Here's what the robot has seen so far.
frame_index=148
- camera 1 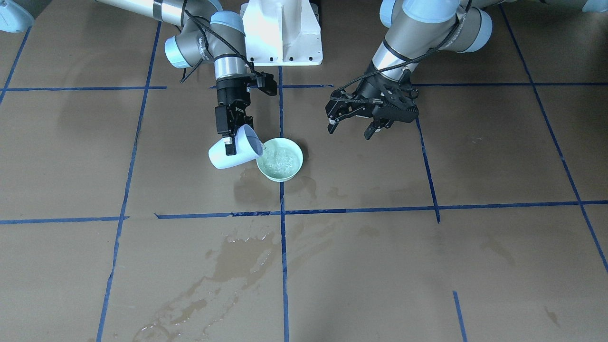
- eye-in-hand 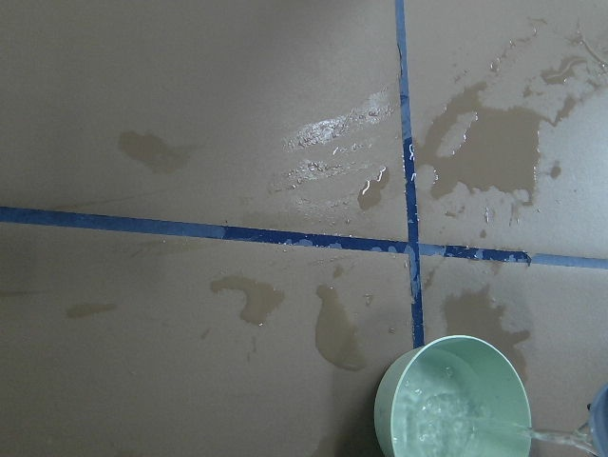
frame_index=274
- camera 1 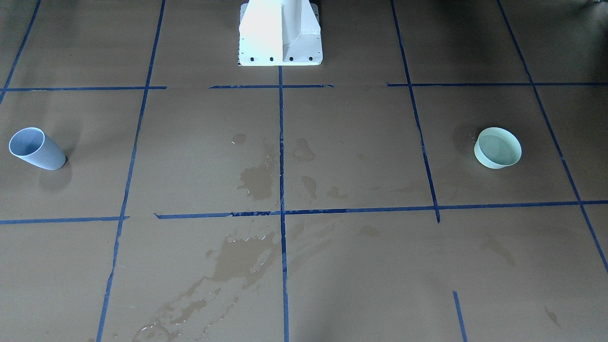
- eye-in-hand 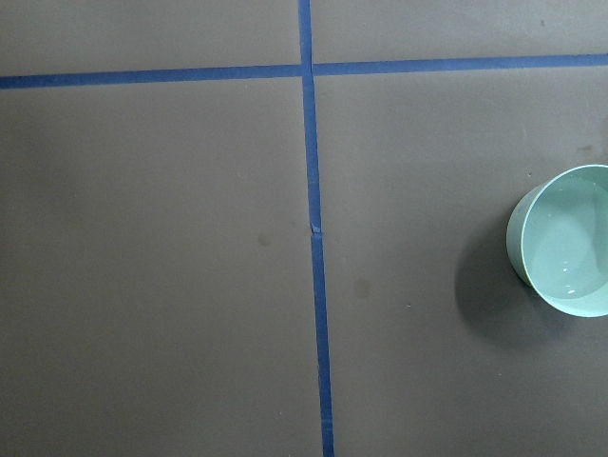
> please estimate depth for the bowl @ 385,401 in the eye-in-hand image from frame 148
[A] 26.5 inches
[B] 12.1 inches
[B] 12.1 inches
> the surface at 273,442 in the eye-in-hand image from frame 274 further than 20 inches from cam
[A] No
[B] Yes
[A] No
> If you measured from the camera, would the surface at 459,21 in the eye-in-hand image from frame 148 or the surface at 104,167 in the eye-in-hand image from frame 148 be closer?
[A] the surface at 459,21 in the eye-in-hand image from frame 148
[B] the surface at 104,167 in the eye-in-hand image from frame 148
[B] the surface at 104,167 in the eye-in-hand image from frame 148
